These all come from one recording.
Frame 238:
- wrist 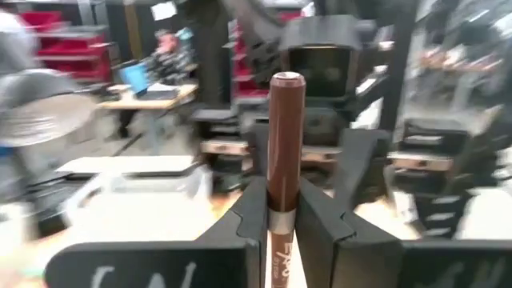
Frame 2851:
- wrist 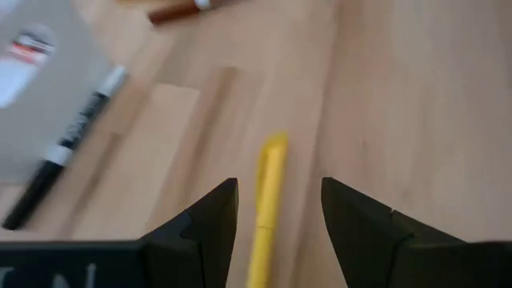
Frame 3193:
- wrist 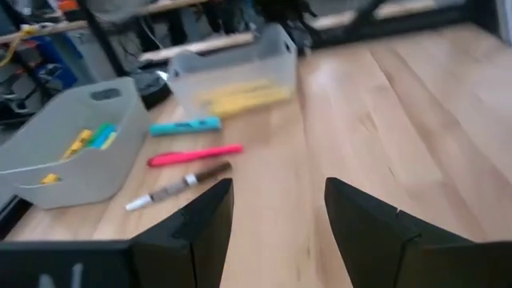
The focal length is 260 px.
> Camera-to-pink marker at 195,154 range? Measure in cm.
35.8
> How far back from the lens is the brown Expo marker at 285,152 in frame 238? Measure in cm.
8.1
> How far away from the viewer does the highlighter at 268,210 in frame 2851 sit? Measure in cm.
14.9
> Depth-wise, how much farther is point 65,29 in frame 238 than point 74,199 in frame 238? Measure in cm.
333.5
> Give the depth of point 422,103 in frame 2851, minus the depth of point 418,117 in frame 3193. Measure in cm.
-15.0
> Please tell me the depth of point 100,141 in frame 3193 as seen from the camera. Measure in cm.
40.7
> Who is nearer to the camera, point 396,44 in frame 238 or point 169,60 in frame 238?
point 396,44 in frame 238
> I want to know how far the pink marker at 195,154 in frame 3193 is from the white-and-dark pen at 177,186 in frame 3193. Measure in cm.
5.2
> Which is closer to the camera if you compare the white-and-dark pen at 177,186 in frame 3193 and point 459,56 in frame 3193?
white-and-dark pen at 177,186 in frame 3193
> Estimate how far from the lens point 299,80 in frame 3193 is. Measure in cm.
45.7
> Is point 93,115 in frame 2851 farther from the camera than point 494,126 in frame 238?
no
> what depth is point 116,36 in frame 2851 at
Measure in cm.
23.8
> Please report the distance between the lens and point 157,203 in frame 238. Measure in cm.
48.8
